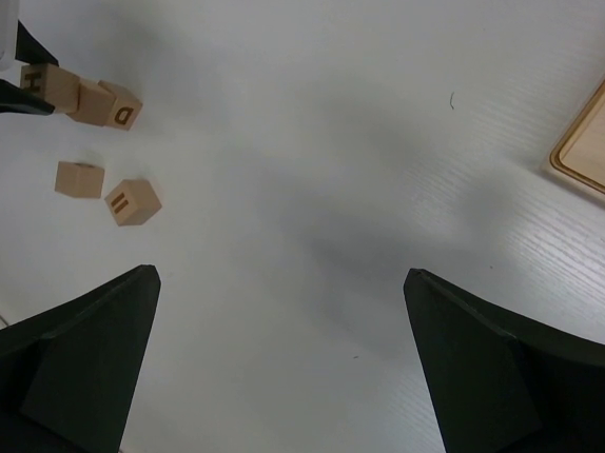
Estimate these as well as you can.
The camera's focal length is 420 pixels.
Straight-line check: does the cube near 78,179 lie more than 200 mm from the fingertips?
Yep
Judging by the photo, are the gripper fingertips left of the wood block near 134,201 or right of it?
Right
